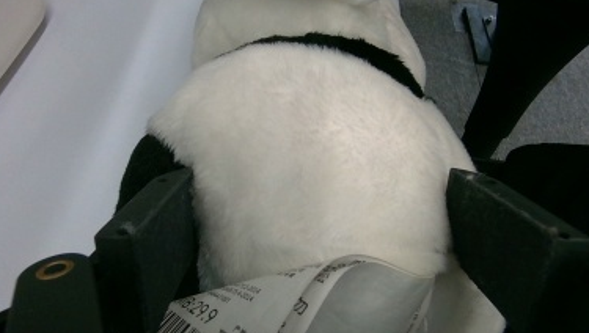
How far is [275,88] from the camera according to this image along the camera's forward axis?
12.6cm

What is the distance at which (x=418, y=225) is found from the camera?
9.3 centimetres

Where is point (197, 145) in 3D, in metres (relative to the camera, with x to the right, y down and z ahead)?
(-0.030, -0.006, 0.103)

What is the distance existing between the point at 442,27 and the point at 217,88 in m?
1.348

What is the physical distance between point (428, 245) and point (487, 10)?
4.932 feet

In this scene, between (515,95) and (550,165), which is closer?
(550,165)

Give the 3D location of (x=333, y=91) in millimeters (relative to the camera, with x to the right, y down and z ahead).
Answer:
(12, -24, 108)

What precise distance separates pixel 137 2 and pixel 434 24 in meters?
1.202

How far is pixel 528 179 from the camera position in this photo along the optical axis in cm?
33.9

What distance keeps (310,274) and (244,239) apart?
0.022 meters

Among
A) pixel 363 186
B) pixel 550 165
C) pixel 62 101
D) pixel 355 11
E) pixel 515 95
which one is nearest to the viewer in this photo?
pixel 363 186

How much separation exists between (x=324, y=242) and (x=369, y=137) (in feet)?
0.113

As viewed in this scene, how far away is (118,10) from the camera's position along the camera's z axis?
298 mm

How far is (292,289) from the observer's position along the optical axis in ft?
0.245

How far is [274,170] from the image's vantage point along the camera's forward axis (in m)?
0.112

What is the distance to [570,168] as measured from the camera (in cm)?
31.9

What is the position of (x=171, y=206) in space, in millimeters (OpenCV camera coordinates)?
(-30, 10, 83)

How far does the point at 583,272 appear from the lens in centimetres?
6.6

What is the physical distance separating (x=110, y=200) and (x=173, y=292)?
0.543 feet

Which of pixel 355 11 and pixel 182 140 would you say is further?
pixel 355 11

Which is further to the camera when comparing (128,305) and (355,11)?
(355,11)

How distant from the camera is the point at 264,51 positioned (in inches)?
5.26

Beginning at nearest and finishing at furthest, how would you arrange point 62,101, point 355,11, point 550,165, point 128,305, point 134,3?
1. point 128,305
2. point 355,11
3. point 62,101
4. point 134,3
5. point 550,165
